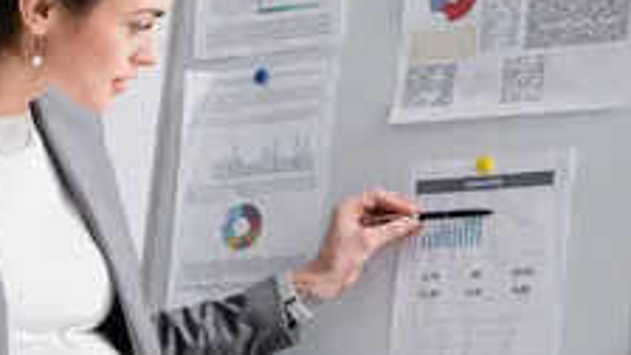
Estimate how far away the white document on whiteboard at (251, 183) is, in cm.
251.0
